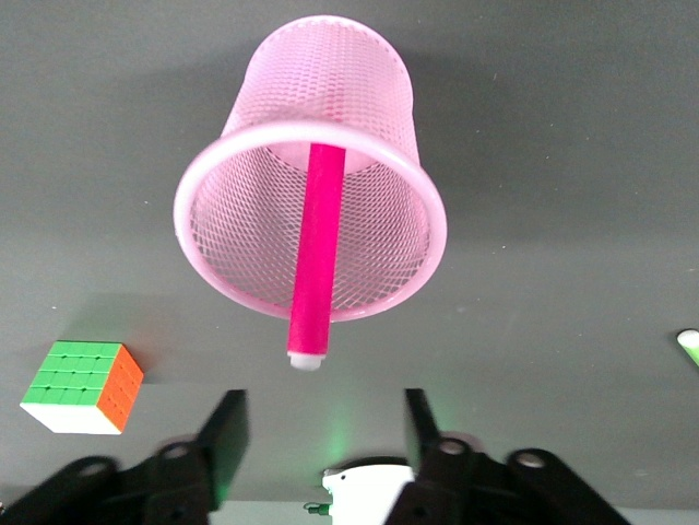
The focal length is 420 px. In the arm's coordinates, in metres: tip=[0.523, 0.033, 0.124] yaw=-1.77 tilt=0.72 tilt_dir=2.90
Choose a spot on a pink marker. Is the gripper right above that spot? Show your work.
Pink marker: pixel (317, 246)
Where the gripper would land: (342, 210)
Error right in the image ≈ -0.003 m
Error up in the image ≈ 0.056 m (measured in the arm's xy plane; from this camera angle, the point appears below the landing spot)
Image right, in the arm's axes = (cos(yaw), sin(yaw)) = (cos(-1.77), sin(-1.77)) = (-0.198, -0.980)
Image up, in the arm's axes = (-sin(yaw), cos(yaw)) = (0.980, -0.198)
Move = error right × image right + error up × image up = -0.003 × (-0.198, -0.980) + 0.056 × (0.980, -0.198) = (0.055, -0.008) m
Goal = tip + move = (0.523, 0.033) + (0.055, -0.008) = (0.578, 0.025) m
Length of the move = √(0.055² + (-0.008)²) = 0.056 m
Lined up (within 0.02 m)? 0.056 ≥ 0.02, so no
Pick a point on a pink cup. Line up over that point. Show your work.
Pink cup: pixel (366, 103)
Where the gripper would land: (342, 210)
Error right in the image ≈ 0.014 m
Error up in the image ≈ 0.103 m
Image right, in the arm's axes = (cos(yaw), sin(yaw)) = (cos(-1.77), sin(-1.77)) = (-0.198, -0.980)
Image up, in the arm's axes = (-sin(yaw), cos(yaw)) = (0.980, -0.198)
Move = error right × image right + error up × image up = 0.014 × (-0.198, -0.980) + 0.103 × (0.980, -0.198) = (0.098, -0.034) m
Goal = tip + move = (0.523, 0.033) + (0.098, -0.034) = (0.621, -0.001) m
Length of the move = √(0.098² + (-0.034)²) = 0.104 m
Lined up before moving (within 0.02 m)? 0.104 ≥ 0.02, so no
